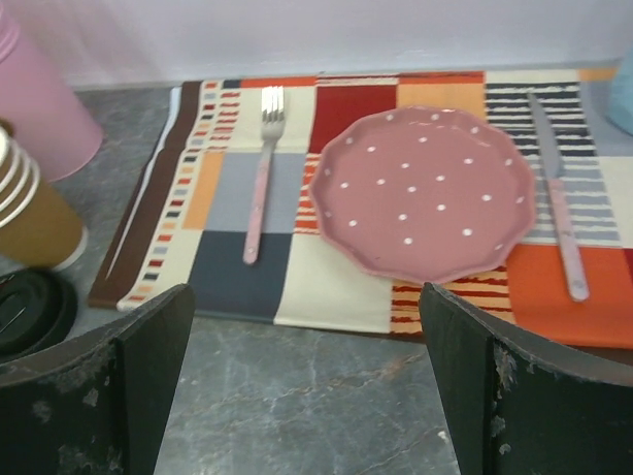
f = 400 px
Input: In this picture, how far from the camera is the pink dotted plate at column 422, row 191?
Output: 373 millimeters
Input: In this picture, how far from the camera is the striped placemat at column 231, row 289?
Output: 356 millimeters
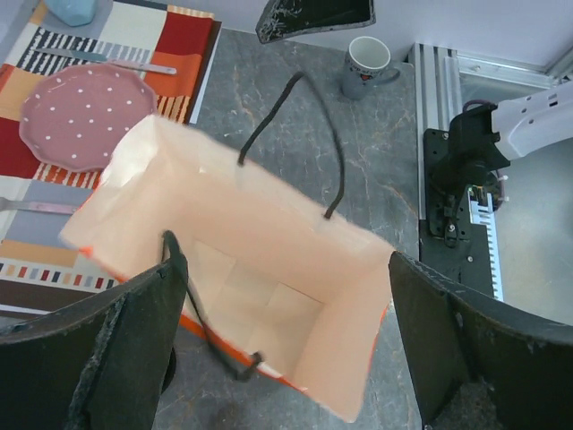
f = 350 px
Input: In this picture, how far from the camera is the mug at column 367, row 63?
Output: 576 millimeters
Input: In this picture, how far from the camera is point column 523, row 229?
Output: 574 millimeters
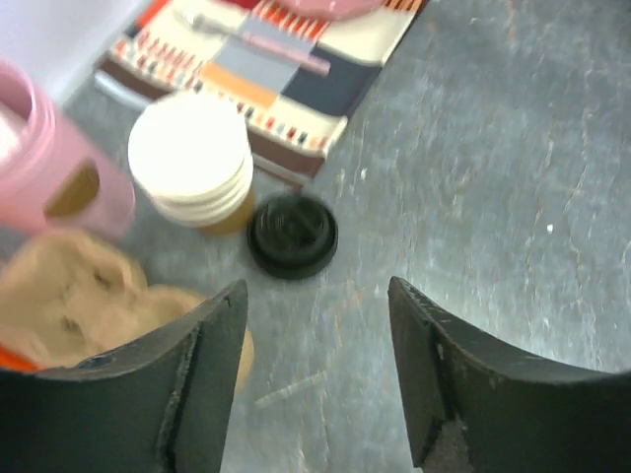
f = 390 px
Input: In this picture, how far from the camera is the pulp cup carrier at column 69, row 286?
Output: 351 millimeters
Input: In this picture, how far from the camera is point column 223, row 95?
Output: 453 millimeters
